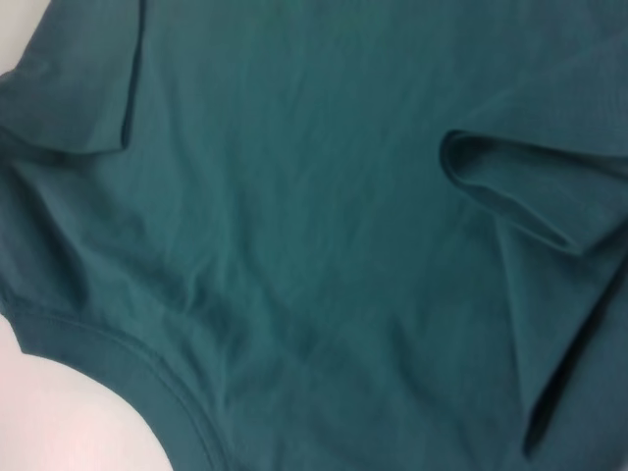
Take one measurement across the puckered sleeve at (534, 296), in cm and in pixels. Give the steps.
Actual span ≈ 13.6 cm
Opposite edges: (534, 77), (534, 435)
Apparent span = 435 - 77 = 358 px
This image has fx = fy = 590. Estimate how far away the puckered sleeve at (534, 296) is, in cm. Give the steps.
Depth = focal length * actual span / apparent span = 590 * 13.6 / 358 = 22.4 cm
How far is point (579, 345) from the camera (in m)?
0.202
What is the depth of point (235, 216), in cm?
31.1
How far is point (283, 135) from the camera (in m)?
0.308
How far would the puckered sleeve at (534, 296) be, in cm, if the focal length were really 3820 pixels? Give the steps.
Depth = focal length * actual span / apparent span = 3820 * 13.6 / 358 = 145.1 cm
